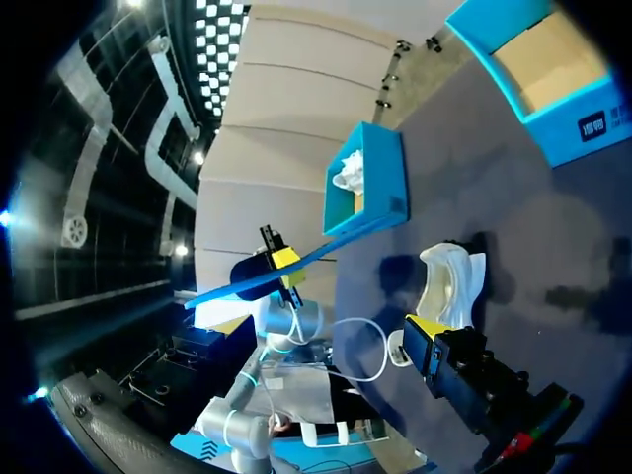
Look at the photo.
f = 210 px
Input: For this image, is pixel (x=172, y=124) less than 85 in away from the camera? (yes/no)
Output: no
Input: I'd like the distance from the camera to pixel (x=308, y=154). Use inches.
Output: 82.6 in
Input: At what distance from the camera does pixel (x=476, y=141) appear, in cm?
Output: 31.3 cm
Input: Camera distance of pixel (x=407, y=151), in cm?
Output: 55.5 cm
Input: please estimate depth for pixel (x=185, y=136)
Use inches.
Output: 162.5 in
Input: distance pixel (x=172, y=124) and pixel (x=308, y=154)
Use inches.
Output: 173.4 in
